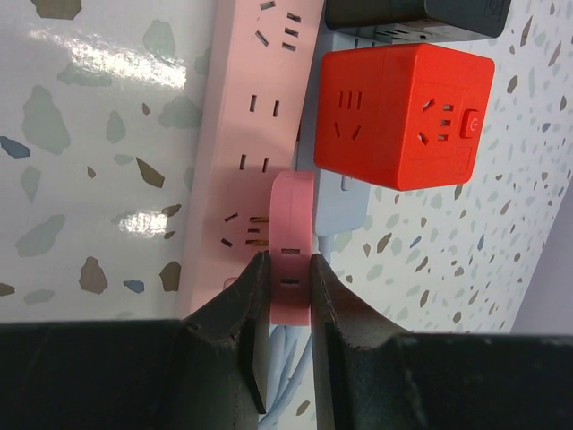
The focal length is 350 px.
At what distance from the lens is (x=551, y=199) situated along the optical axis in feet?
1.611

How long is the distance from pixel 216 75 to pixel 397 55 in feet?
0.256

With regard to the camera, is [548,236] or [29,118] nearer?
[29,118]

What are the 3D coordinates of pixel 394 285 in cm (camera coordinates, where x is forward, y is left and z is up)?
(33.3, -9.5, -6.1)

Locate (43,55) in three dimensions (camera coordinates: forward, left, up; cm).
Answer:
(13.8, 9.9, 6.5)

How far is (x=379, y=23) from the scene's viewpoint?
0.149m

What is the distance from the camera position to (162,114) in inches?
6.66

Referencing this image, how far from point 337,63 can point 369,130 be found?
0.039 metres

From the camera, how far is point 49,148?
0.148 metres

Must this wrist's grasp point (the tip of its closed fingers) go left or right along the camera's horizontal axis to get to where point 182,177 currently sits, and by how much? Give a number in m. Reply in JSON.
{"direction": "left", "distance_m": 0.057}

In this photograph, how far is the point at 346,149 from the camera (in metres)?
0.170

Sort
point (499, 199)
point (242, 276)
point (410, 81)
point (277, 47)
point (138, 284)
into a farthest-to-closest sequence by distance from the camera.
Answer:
point (499, 199) → point (138, 284) → point (277, 47) → point (410, 81) → point (242, 276)

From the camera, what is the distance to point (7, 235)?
0.491 feet

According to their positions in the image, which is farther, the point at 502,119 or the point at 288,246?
the point at 502,119

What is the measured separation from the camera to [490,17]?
0.149 metres

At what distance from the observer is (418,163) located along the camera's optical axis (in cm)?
15.2

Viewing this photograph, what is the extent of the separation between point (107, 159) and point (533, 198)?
494 millimetres

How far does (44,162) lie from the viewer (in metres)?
0.149

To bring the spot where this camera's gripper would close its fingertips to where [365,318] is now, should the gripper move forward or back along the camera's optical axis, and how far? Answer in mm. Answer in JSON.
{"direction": "back", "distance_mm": 68}

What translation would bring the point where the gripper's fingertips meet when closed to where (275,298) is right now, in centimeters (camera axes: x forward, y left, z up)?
(-0.4, 0.6, -1.4)

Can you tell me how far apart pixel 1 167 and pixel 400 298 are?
320 millimetres

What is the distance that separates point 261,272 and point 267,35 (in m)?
0.108

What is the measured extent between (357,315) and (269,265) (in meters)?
0.054

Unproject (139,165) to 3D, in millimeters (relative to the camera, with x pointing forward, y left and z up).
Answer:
(171, 75, 27)

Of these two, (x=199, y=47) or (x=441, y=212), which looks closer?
(x=199, y=47)

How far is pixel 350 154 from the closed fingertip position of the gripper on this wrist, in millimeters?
60

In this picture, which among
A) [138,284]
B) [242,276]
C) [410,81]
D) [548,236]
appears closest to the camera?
[242,276]
